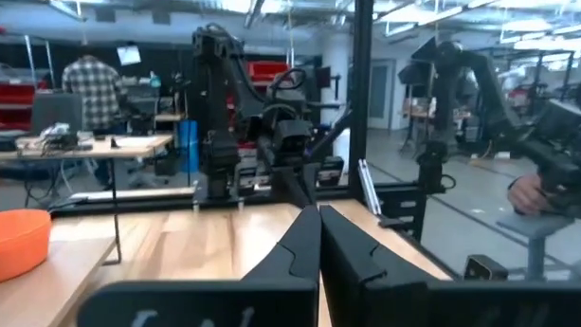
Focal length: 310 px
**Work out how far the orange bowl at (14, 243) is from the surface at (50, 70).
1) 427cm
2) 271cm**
1

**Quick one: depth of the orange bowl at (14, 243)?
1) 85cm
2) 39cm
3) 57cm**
2

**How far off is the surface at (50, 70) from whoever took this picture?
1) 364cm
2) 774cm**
1

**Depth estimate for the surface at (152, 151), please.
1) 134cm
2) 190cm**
2

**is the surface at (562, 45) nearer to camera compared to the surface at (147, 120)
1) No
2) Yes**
1

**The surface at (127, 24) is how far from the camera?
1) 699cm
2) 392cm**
2

